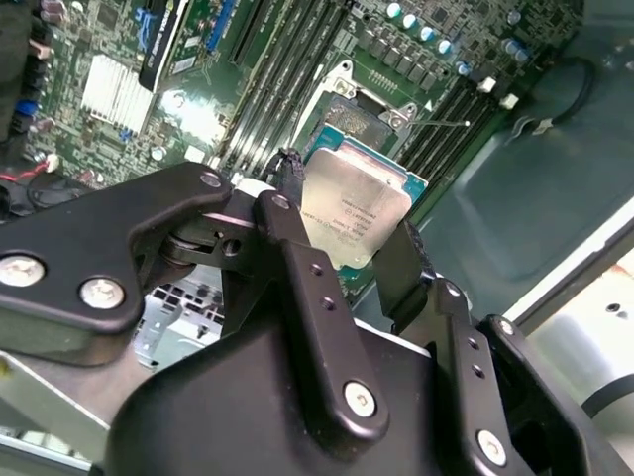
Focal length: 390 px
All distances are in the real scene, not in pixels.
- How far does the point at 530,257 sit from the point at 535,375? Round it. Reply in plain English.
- I get 12 centimetres.
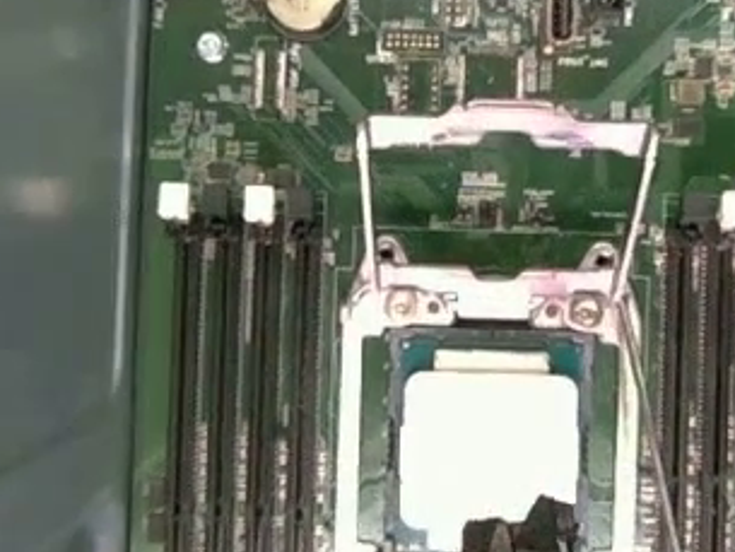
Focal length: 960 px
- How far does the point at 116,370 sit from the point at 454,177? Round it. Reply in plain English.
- I get 10 centimetres.
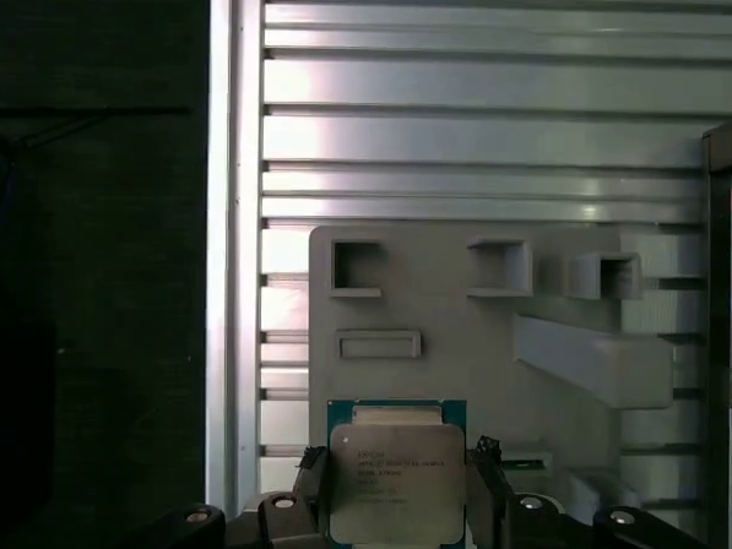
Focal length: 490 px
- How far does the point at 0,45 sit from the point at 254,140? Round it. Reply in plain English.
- I get 124 centimetres.
